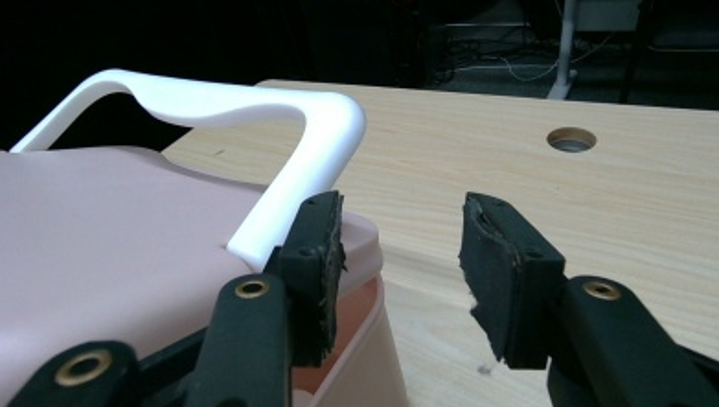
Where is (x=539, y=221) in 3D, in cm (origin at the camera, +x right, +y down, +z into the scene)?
(16.2, 1.7, 35.5)

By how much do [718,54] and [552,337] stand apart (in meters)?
1.256

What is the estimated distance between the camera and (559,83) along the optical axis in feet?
5.343

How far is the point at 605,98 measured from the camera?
1.564m

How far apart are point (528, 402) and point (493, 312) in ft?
0.691

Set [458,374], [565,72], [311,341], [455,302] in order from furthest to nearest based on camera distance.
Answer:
1. [565,72]
2. [455,302]
3. [458,374]
4. [311,341]

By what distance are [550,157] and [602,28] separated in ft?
4.505

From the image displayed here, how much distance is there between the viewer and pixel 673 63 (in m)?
1.639

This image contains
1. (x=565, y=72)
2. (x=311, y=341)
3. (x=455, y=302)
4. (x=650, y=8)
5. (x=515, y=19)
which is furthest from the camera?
(x=515, y=19)

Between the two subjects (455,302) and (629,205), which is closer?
(455,302)

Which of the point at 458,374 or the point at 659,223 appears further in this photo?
the point at 659,223

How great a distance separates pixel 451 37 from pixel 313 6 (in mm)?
936

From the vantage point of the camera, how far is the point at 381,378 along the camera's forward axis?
203mm

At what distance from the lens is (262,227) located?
0.105 m

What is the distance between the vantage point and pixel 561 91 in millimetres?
1610

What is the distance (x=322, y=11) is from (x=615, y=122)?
1511 millimetres

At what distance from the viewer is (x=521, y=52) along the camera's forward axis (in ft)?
6.581

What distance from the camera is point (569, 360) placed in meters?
0.069

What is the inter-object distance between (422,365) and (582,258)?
0.513 ft

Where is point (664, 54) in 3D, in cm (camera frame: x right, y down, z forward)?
(78.5, -38.3, 99.9)

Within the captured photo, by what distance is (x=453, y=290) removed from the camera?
323mm

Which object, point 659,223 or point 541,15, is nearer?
point 659,223

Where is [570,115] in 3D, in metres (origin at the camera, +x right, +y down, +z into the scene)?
(0.251, -0.105, 0.466)
